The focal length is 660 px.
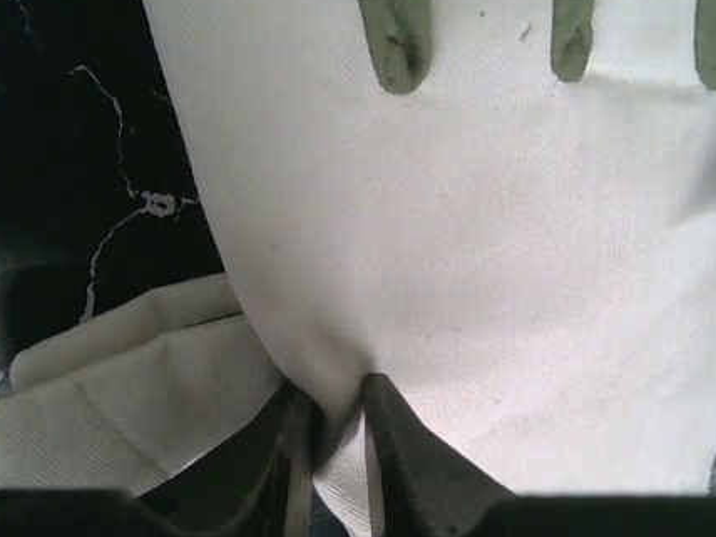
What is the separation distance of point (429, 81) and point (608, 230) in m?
0.065

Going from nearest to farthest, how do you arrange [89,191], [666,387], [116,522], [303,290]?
[116,522] < [89,191] < [303,290] < [666,387]

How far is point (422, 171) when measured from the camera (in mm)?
143

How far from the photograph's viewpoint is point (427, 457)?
9.2 centimetres

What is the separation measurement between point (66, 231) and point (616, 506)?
0.111m

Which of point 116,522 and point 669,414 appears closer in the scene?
point 116,522

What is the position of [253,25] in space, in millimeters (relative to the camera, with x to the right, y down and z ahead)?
(-18, -43, 117)

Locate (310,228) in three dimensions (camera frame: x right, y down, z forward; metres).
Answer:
(-0.010, -0.008, 0.138)

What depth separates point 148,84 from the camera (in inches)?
4.55

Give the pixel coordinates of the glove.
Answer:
(522, 231)

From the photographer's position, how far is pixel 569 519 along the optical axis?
1.31 inches

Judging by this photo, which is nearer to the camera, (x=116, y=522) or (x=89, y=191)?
(x=116, y=522)

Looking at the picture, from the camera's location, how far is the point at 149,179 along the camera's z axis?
12.3 cm

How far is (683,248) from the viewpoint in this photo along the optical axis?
0.181 m

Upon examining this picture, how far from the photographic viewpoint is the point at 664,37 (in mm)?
148

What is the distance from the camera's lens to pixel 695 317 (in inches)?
7.84

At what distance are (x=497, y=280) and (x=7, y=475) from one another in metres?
0.116

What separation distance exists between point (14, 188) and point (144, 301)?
32 mm
